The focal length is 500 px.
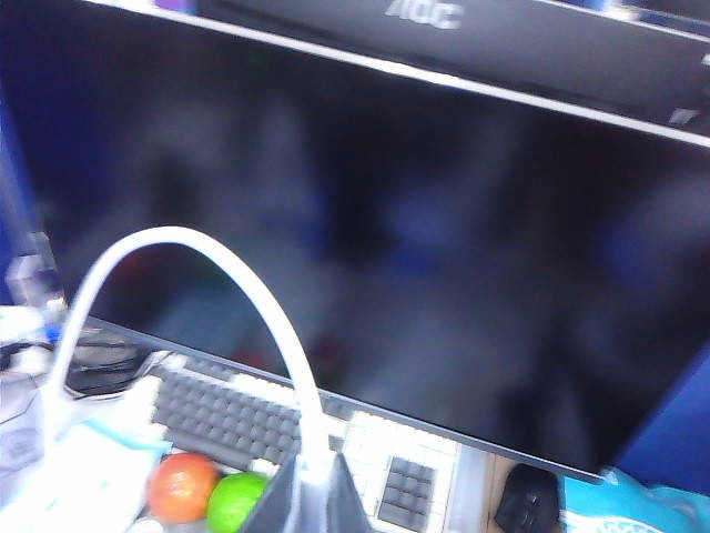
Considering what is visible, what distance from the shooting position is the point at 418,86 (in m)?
0.334

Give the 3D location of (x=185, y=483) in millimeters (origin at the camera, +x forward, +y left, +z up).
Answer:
(559, 193, -241)

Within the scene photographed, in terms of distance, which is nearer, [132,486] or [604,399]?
[604,399]

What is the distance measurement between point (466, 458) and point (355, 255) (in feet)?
1.306

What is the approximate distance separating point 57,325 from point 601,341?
2.369ft

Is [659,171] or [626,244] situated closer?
[659,171]

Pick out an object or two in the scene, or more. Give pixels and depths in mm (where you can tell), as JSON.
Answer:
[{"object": "monitor", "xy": [422, 210], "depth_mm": 388}, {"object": "Type-C charging cable", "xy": [205, 244]}]

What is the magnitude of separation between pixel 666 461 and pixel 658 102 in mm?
447

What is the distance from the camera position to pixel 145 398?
668 mm

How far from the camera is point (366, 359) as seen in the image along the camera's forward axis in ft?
1.655

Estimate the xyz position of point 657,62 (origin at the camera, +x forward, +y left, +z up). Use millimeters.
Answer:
(551, -322, 220)

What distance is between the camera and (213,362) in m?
0.571

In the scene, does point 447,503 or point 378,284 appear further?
point 447,503

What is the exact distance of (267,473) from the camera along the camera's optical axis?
2.018 feet

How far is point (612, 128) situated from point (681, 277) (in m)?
0.130

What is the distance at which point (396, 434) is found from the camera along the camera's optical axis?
671mm

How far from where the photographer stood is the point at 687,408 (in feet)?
1.943

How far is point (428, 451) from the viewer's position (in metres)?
0.659
